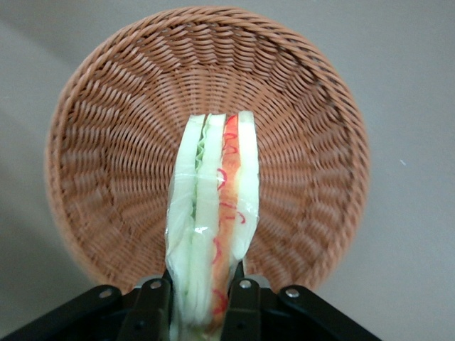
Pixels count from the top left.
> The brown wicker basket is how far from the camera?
About 28.5 centimeters from the camera.
